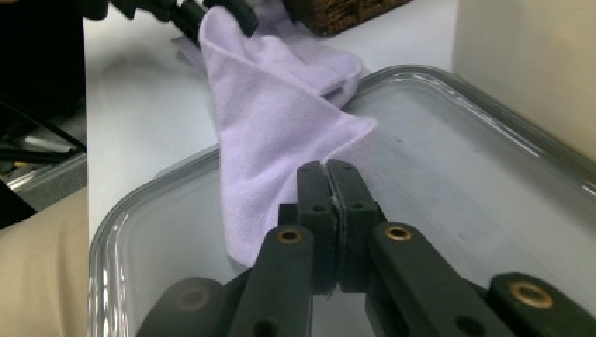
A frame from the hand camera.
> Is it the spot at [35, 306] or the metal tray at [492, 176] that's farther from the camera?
The spot at [35, 306]
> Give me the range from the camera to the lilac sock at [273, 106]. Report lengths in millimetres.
Around 132 millimetres
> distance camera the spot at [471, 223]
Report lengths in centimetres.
Around 11.9 centimetres
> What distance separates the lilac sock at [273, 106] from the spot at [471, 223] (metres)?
Around 0.094 metres
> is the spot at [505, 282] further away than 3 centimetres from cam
Yes
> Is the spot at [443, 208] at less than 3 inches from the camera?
No
